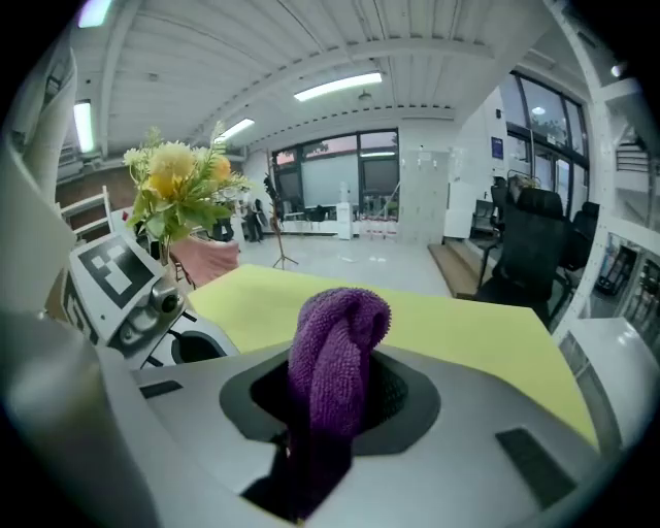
Operator: Could you estimate how much farther point [392, 164] is from the camera than point [427, 176]? Reply in plain English.
Robot: Roughly 0.69 m farther from the camera.
Operator: Which is the closer of the two, point [396, 301] or point [406, 188]? Reply in plain English.
Robot: Point [396, 301] is closest.
Operator: Which is farther away in this picture, point [326, 161] or point [421, 175]? Reply in plain English.
Robot: Point [326, 161] is the more distant one.
Operator: depth from camera for point [462, 184]
Reply in plain English.
Robot: I'd estimate 2.17 m.
Operator: Give an estimate of the distance between point [421, 175] and point [462, 184]. Reply in plain English.
Robot: Estimated: 0.81 m.
